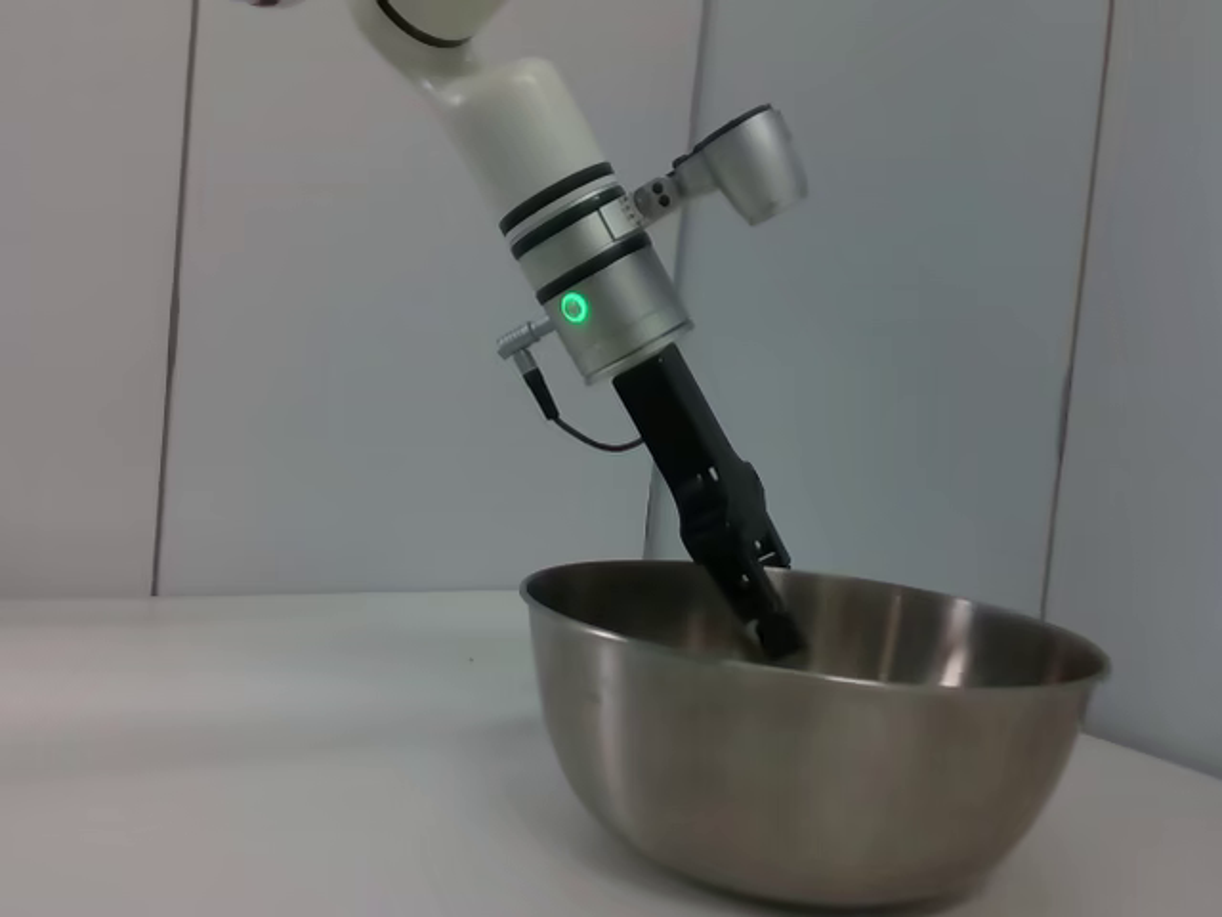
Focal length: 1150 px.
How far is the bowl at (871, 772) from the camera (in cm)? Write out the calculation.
Physical size ≈ 17.8 cm
Opposite edges: (542, 707), (1061, 770)
Size in the image = √((1061 − 542)² + (770 − 707)²) = 523 px
Depth = focal length × physical size ÷ size in the image = 1150 × 17.8 ÷ 523 = 39.1 cm
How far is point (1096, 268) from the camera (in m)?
0.691
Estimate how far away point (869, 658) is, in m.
0.528
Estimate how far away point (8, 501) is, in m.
0.761
